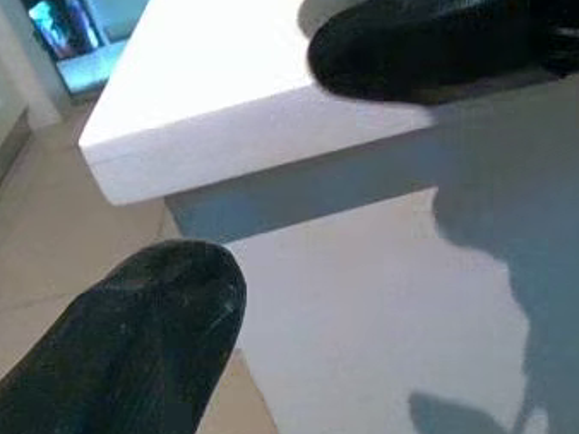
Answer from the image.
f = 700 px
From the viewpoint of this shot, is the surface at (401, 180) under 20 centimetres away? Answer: no
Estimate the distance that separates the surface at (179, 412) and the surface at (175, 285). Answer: 1.5 centimetres
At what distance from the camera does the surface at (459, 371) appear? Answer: 41.0 centimetres
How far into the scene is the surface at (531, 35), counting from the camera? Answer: 12.7 centimetres
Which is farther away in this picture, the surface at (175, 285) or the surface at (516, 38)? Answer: the surface at (516, 38)
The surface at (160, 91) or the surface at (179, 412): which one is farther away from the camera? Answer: the surface at (160, 91)
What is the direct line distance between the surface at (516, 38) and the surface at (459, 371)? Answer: 31.5 centimetres
